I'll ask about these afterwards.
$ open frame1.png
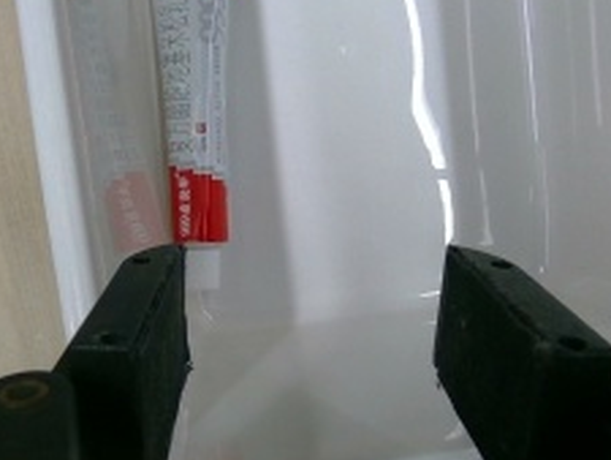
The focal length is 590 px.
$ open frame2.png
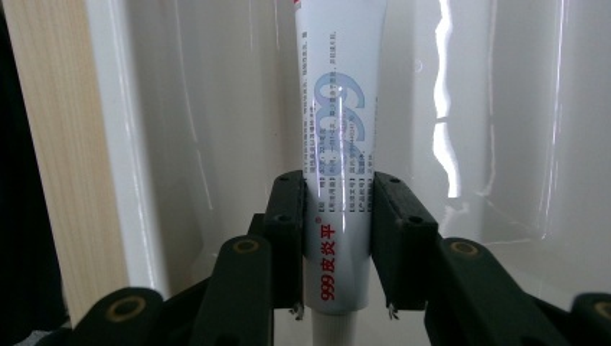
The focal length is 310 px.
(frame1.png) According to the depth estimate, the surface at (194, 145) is 22.0 cm from the camera.
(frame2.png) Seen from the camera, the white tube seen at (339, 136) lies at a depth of 9.0 cm.
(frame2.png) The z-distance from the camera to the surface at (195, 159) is 18.9 cm.
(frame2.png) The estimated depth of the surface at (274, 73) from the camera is 17.9 cm.
